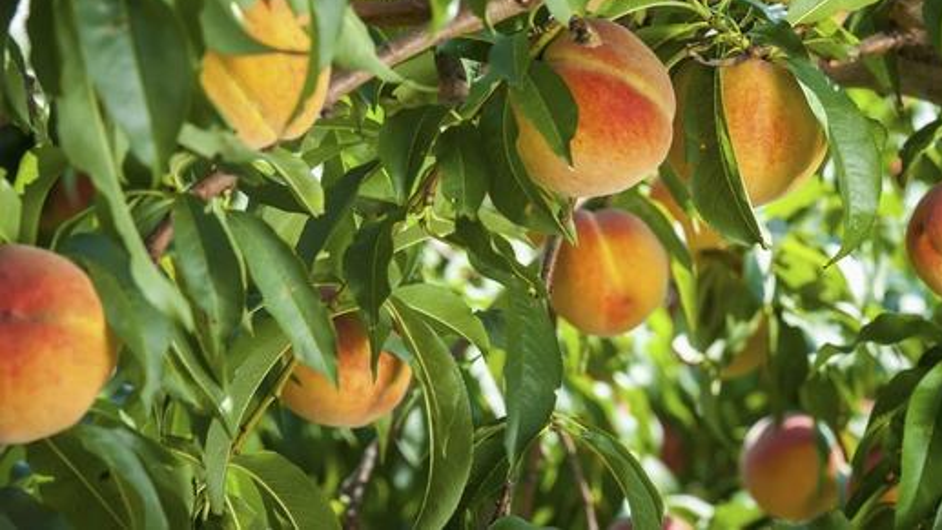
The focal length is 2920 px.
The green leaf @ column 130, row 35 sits 1.02 m from the camera.
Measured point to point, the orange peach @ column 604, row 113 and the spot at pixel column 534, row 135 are 0.03 m apart.
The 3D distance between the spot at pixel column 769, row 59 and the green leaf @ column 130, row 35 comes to 0.45 m.
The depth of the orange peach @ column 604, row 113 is 1.32 m.
